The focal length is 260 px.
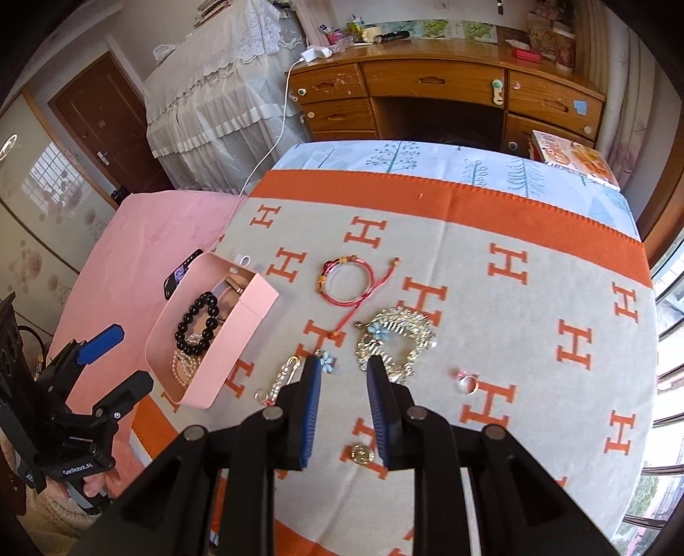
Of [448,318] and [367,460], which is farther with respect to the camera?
[448,318]

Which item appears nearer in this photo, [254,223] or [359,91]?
[254,223]

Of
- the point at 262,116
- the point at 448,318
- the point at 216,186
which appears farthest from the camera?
the point at 216,186

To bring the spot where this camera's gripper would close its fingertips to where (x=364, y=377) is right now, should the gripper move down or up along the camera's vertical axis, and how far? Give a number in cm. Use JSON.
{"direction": "down", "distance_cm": 3.9}

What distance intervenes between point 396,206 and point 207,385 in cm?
31.3

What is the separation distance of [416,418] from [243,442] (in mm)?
53

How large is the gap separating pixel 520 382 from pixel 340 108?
1.084 meters

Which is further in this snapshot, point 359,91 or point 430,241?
point 359,91

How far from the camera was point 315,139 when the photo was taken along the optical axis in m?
1.080

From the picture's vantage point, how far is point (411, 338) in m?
0.237

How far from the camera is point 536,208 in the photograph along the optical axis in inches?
10.11

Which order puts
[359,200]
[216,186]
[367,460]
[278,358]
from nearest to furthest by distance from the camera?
[367,460] < [278,358] < [359,200] < [216,186]

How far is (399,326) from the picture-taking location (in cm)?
24.6

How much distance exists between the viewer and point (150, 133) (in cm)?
136.0

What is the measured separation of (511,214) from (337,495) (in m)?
0.361

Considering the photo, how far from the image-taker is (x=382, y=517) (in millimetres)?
165

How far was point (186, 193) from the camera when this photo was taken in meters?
0.826

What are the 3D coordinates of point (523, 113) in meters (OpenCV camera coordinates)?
(0.568, -0.569, 0.522)

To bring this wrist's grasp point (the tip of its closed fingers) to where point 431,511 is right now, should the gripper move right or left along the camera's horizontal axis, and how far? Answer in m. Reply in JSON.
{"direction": "right", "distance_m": 0.018}

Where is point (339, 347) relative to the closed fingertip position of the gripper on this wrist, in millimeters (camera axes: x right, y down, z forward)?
(-4, 15, 126)

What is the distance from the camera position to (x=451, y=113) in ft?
2.324

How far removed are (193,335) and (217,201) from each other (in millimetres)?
571

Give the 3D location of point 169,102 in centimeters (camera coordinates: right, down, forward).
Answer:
(-115.8, -128.0, 108.7)

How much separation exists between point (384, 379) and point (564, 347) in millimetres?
216

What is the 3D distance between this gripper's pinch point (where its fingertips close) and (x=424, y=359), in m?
0.122

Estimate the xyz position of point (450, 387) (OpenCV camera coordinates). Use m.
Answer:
(0.094, 0.081, 0.206)

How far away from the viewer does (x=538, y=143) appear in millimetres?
441
